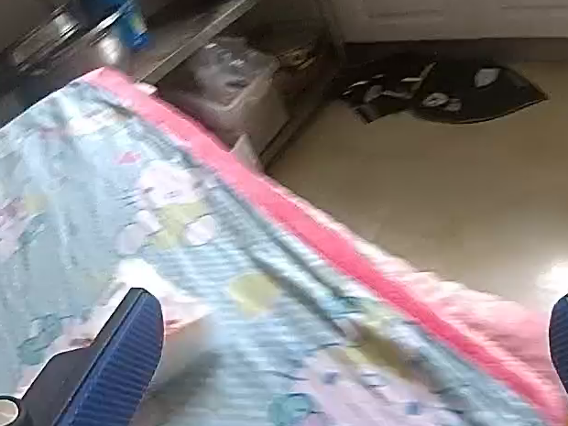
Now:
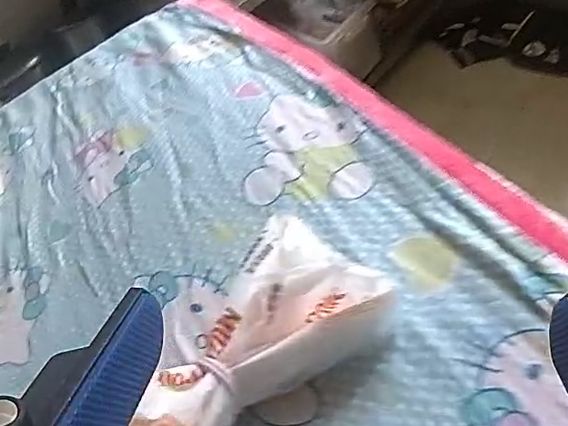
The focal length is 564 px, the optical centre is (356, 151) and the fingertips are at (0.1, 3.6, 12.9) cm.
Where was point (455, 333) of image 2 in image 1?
[271, 351]
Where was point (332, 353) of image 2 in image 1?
[166, 368]
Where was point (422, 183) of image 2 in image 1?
[255, 229]
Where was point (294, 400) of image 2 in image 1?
[144, 410]
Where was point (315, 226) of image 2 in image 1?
[168, 270]
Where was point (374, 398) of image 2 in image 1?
[204, 405]
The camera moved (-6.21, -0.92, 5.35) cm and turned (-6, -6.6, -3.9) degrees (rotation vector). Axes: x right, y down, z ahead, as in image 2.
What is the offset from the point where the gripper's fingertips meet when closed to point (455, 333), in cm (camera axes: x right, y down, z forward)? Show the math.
Match in image 1: (271, 351)
Lens distortion: too large to triangulate
Depth ≈ 23.8 cm
Right of the camera ≈ 4.4 cm
Down from the camera ≈ 8.1 cm
Offset = (right, down, depth) − fingertips = (4.4, 8.1, 23.8) − (0.1, 3.6, 12.9) = (4.3, 4.5, 10.9) cm
Would closing now pinch that exact spot? no
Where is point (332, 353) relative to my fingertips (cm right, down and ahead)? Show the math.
Match in image 1: (166, 368)
Lens distortion: too large to triangulate
Depth ≈ 23.0 cm
Right of the camera ≈ -1.0 cm
Down from the camera ≈ 8.7 cm
Offset = (right, down, depth) − fingertips = (-1.0, 8.7, 23.0) − (0.1, 3.6, 12.9) = (-1.1, 5.1, 10.1) cm
Would closing now pinch that exact spot? no
